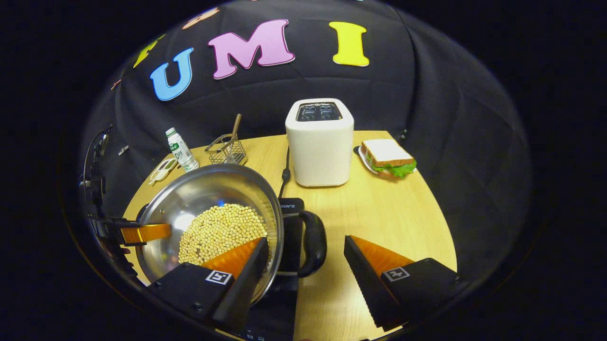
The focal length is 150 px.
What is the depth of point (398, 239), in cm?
21.8
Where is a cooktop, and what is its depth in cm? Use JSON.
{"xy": [290, 206], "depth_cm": 26.1}
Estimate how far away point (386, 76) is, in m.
0.515
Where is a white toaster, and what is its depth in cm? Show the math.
Pixel: (319, 142)
Endpoints: (288, 142), (353, 142)
Size in pixels = 353 − 288 = 65 px
Real size ≈ 11.9 cm
Depth = focal length × real size / size in pixels = 150 × 11.9 / 65 = 27.5 cm
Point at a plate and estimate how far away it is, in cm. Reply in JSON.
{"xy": [365, 162], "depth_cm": 38.1}
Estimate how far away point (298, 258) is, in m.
0.182
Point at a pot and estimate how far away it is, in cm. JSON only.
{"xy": [208, 194], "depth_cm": 26.1}
